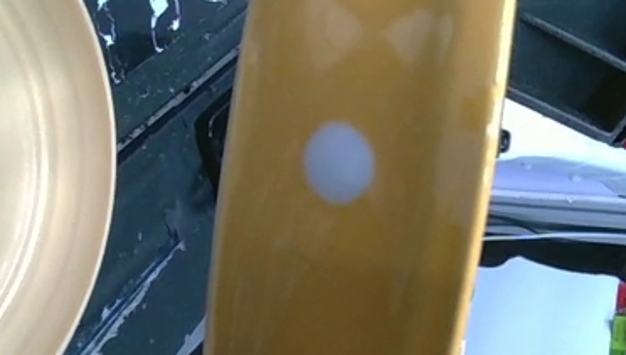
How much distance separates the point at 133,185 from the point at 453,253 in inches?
13.01

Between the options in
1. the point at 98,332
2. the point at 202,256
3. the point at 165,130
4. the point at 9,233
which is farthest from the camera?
the point at 202,256

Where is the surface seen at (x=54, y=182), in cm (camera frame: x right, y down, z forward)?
(-10.5, 0.2, 29.5)

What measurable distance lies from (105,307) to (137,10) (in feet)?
0.485

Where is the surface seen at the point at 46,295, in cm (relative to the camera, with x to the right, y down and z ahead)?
(-10.7, 4.7, 28.7)

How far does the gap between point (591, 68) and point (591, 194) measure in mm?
501

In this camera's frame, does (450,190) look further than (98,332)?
No

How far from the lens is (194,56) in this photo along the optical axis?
419 mm

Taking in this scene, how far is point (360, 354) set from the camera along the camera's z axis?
63mm

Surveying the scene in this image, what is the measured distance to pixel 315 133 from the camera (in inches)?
2.46

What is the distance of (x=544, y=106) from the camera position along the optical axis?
245mm

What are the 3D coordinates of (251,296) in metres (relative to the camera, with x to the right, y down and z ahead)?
(-0.006, 0.011, 0.066)

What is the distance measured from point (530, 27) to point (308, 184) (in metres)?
0.185

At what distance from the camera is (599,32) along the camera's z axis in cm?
23.4

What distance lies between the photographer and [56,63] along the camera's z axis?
11.23 inches

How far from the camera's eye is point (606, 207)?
2.333 feet

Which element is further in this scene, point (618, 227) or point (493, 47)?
point (618, 227)

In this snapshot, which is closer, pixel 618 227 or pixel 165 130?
pixel 165 130

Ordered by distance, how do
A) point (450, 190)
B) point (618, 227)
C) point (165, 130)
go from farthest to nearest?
point (618, 227), point (165, 130), point (450, 190)

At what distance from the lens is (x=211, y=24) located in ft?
1.418

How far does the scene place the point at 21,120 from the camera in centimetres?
28.2

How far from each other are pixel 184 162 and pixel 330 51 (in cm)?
36.0
